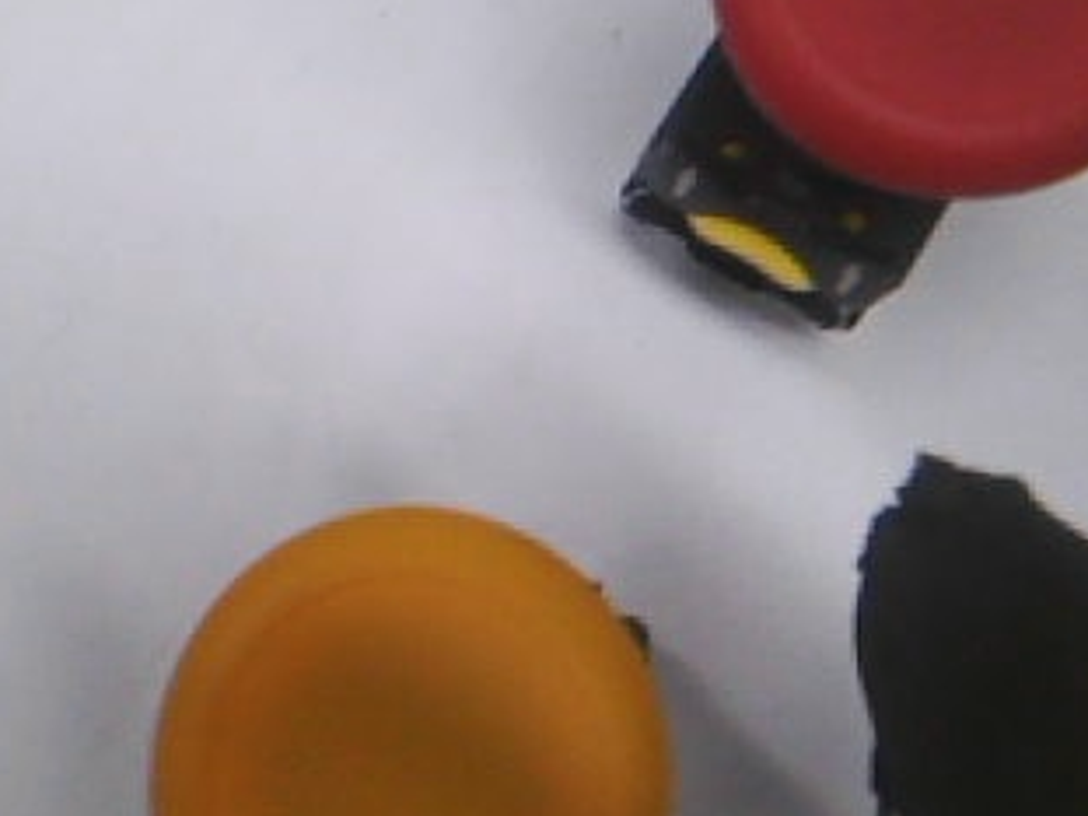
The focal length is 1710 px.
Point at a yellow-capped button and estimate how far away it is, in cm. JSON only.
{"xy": [411, 761], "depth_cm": 12.4}
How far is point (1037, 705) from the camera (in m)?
0.095
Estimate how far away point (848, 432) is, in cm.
20.0
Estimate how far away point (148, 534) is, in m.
0.203
